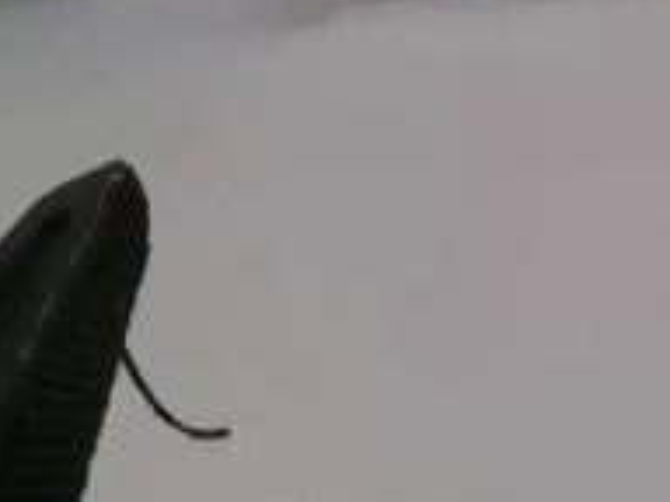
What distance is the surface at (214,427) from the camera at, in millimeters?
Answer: 307 mm.
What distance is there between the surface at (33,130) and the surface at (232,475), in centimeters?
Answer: 19.7 cm.
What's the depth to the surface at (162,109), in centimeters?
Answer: 43.4 cm.
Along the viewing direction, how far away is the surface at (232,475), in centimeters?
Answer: 29.3 cm.
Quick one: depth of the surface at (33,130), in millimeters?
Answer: 437 mm.
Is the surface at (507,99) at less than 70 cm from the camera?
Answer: Yes.
